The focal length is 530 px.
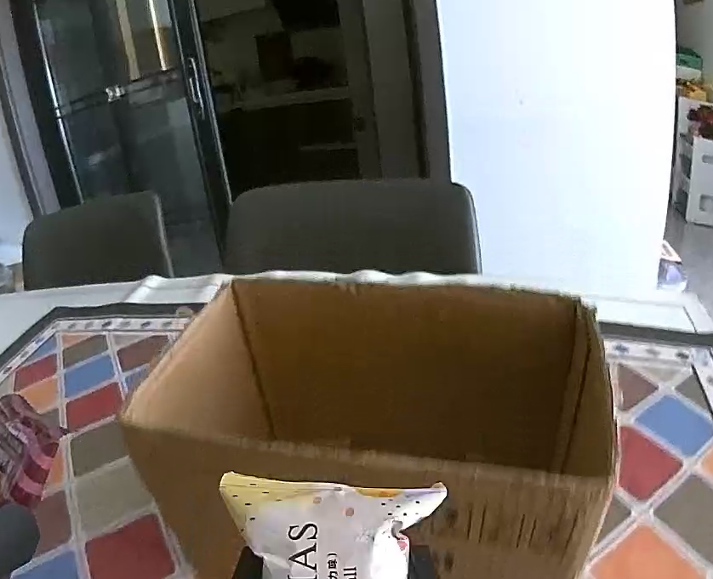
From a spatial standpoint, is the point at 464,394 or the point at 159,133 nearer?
the point at 464,394

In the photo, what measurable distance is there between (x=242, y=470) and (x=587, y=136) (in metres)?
1.300

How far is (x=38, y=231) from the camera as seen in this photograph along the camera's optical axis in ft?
3.147

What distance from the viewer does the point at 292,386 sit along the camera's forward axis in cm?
37.9

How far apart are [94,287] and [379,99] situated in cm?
105.0

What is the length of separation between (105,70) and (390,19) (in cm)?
97.9

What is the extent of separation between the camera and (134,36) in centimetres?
152.4

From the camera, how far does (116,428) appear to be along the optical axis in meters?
0.463

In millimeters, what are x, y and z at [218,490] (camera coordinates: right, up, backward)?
(-66, -94, -230)

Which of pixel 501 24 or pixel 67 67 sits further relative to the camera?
pixel 67 67

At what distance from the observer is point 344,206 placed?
0.748 metres

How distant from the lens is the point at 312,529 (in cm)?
9.3

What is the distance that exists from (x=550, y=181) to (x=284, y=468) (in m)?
1.286

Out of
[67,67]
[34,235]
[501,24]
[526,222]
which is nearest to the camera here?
[34,235]

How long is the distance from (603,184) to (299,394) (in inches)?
46.93

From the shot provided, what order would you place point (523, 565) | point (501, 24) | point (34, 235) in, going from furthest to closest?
point (501, 24) → point (34, 235) → point (523, 565)

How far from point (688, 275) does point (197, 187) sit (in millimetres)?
2318

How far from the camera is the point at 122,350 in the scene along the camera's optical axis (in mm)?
608

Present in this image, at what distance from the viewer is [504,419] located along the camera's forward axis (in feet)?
1.111

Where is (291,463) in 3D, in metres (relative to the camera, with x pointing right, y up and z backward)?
(-0.027, -0.070, -0.204)

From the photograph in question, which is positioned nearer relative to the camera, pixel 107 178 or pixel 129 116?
pixel 129 116

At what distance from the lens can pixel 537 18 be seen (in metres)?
1.131

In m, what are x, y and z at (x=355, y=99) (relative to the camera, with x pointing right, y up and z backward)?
(0.001, 0.617, -1.618)
